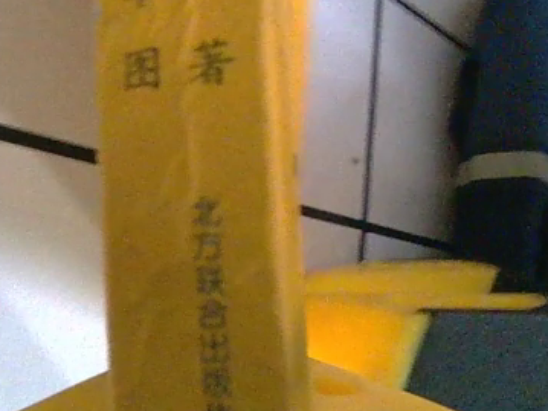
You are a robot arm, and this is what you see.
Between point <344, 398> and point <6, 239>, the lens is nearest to point <344, 398>.
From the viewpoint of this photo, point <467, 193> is 0.267 m away.
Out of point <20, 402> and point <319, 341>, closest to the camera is point <20, 402>.
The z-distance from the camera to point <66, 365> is 0.146 m.
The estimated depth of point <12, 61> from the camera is 0.135 m.
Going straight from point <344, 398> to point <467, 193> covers 0.206 m.
